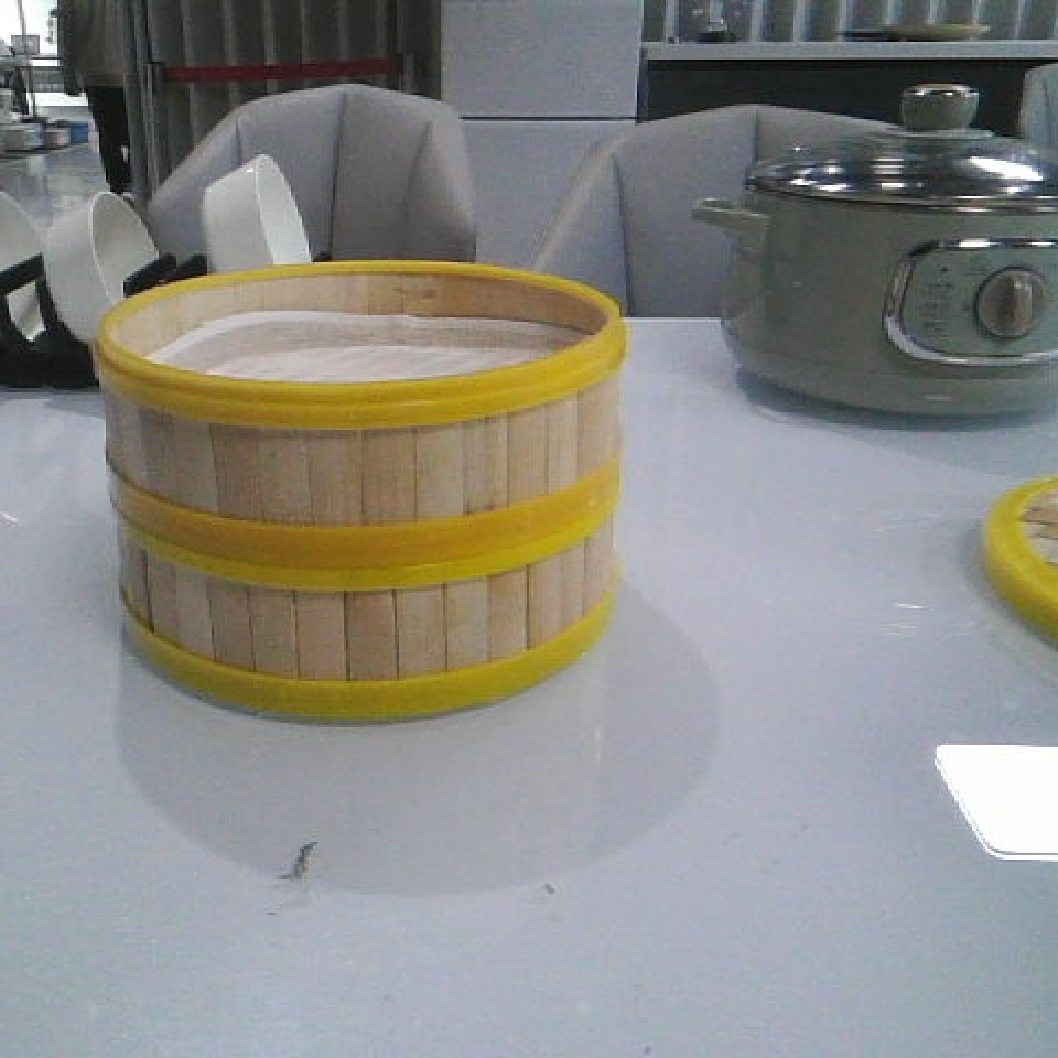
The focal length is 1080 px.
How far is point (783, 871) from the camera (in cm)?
33.3
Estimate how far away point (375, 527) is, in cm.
37.5
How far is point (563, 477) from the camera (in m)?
0.401
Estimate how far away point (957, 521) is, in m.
0.566
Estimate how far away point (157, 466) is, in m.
0.392
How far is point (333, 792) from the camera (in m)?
0.370
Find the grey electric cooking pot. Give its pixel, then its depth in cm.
(836, 305), 66.8 cm
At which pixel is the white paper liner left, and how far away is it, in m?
(292, 342), 0.541 m
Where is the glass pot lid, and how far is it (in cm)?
(937, 153), 69.7 cm
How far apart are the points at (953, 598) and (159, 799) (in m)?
0.355
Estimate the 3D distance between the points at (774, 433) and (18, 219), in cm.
58.6
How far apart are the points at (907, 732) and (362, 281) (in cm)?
33.1
